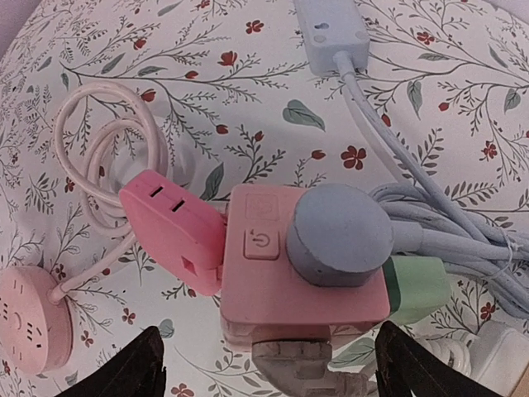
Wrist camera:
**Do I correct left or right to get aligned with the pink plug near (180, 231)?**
Left

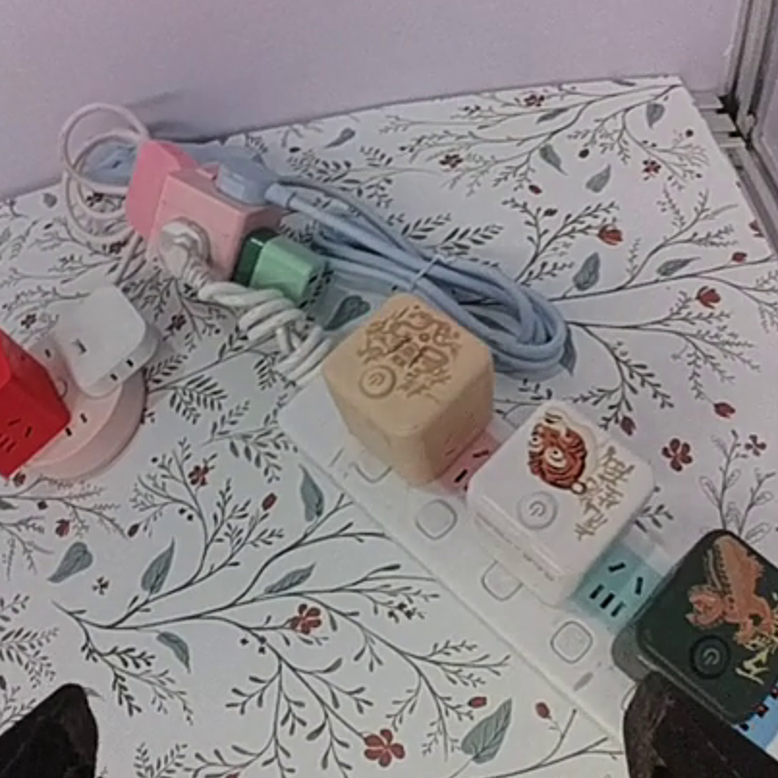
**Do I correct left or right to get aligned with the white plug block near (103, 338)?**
Left

